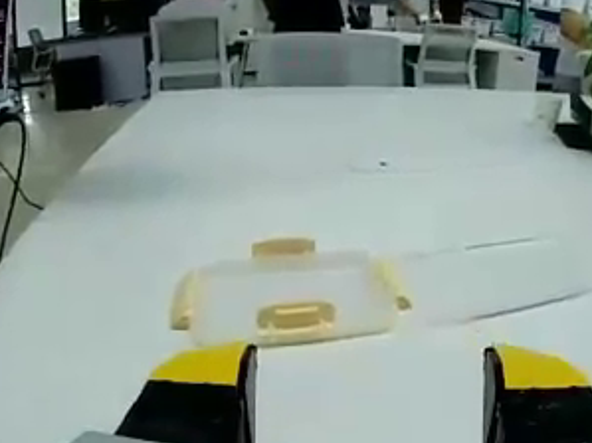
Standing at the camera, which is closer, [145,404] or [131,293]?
[145,404]

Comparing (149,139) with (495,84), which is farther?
(495,84)

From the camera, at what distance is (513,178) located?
1.917 ft

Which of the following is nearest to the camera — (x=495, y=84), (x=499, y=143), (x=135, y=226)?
(x=135, y=226)

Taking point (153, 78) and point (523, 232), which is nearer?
point (523, 232)

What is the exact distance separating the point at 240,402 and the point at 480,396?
0.241 metres

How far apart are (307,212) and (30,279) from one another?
33.9 cm

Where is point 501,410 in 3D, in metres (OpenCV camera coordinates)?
(0.042, 0.043, 0.076)

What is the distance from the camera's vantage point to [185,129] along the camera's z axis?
0.813 m

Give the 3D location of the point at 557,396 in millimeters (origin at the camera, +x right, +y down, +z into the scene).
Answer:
(55, 42, 75)

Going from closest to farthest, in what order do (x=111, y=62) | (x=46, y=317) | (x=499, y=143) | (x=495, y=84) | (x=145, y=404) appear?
1. (x=145, y=404)
2. (x=46, y=317)
3. (x=499, y=143)
4. (x=495, y=84)
5. (x=111, y=62)

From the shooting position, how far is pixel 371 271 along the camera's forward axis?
395 millimetres

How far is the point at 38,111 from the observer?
4.322m

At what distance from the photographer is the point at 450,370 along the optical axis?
0.289 meters

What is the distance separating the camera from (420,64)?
9.899 feet

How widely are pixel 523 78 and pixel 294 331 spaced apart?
3574 mm

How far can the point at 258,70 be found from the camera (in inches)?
47.30

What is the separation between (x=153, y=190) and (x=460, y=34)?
315.2 centimetres

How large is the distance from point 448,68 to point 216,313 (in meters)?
3.261

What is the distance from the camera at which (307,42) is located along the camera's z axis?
1.178m

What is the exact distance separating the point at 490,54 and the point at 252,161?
3.220 m

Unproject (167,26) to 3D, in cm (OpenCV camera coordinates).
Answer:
(-81.4, -111.8, 223.8)

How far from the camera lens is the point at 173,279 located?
1.306 feet
